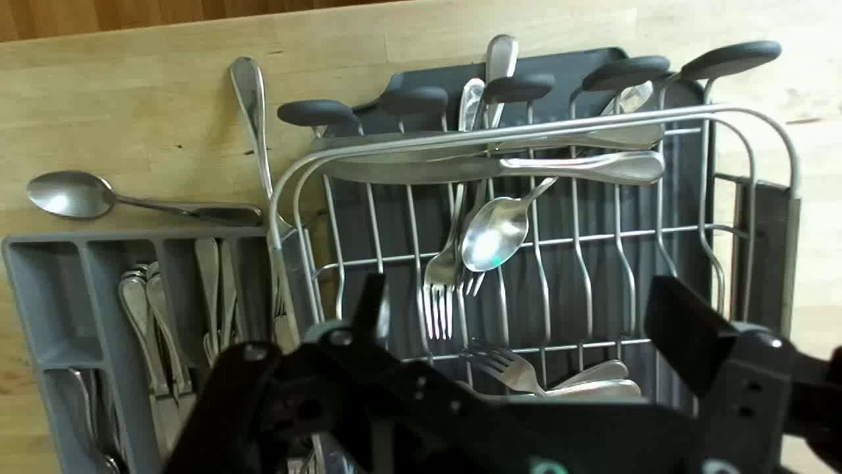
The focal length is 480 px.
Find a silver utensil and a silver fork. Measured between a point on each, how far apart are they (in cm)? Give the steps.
Silver utensil: pixel (74, 195), depth ≈ 41.7 cm
Silver fork: pixel (498, 361), depth ≈ 38.8 cm
Offset across the image ≈ 38.6 cm
Depth offset = 41.7 - 38.8 = 2.9 cm
Distance = sqrt(offset across the image^2 + depth offset^2) = sqrt(38.6^2 + 2.9^2) = 38.7 cm
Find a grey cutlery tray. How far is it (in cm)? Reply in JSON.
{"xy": [66, 267], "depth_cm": 44.6}
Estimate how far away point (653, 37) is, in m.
0.367
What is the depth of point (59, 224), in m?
0.439
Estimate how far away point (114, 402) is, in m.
0.467
